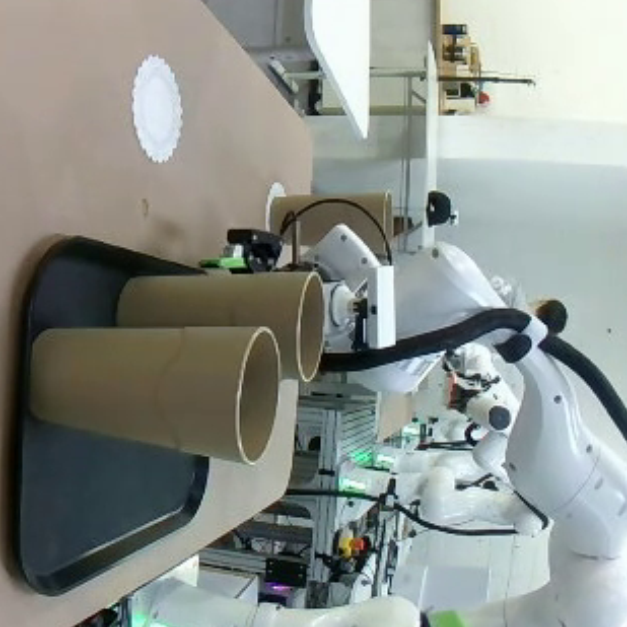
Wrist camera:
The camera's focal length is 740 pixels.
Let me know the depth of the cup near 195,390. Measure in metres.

about 0.427 m

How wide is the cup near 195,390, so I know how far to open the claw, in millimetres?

about 72 mm

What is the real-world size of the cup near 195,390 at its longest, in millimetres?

about 166 mm

